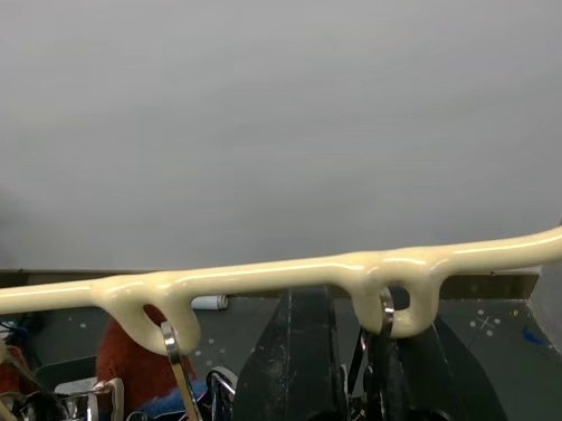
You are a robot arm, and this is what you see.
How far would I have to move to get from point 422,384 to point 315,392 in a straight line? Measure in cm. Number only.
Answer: 1.6
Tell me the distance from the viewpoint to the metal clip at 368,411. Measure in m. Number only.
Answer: 0.076
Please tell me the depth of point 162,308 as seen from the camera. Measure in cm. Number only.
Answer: 7.9
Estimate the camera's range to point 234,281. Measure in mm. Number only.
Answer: 77
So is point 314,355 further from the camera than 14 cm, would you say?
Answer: no
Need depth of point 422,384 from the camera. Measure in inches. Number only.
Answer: 2.5
